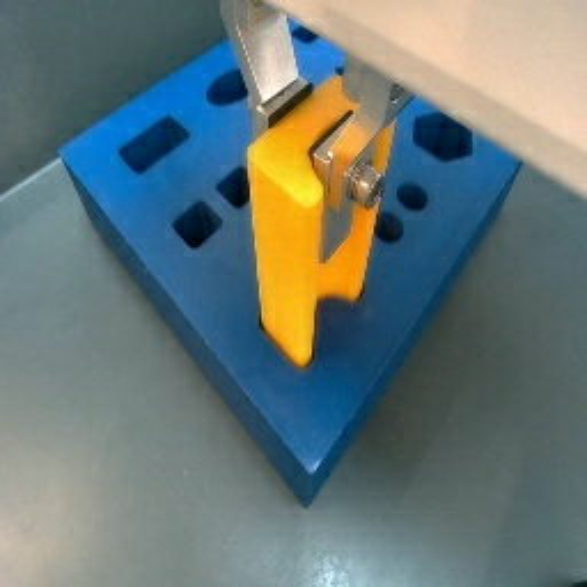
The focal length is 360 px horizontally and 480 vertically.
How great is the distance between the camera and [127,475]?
191mm

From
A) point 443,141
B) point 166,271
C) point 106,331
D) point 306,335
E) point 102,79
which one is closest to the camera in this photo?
point 306,335

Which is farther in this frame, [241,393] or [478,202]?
[478,202]

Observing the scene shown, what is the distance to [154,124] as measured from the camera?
24.8 centimetres

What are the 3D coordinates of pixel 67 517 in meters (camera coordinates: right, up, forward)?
(-0.112, -0.086, 0.182)

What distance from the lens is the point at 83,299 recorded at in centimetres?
24.3

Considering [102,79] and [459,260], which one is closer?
[459,260]

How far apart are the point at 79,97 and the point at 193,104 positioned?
0.13m

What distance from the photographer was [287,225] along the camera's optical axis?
11.9cm

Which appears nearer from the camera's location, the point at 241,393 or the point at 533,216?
the point at 241,393

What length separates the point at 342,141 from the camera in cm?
10.5

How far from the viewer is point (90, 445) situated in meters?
0.20

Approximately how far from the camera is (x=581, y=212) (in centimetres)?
27.8

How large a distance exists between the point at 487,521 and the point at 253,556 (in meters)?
0.12

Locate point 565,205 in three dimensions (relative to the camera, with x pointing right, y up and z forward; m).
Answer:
(0.221, 0.052, 0.281)

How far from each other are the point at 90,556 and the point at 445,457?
187 millimetres

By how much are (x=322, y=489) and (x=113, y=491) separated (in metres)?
0.11

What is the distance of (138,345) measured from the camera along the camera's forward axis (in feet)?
0.74

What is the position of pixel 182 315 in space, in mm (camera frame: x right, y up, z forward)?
(-53, -8, 182)

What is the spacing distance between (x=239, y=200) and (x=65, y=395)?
0.459 ft

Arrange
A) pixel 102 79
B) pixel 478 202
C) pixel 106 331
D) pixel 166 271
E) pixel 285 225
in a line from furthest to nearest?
pixel 102 79
pixel 106 331
pixel 478 202
pixel 166 271
pixel 285 225

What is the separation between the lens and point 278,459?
17.2cm
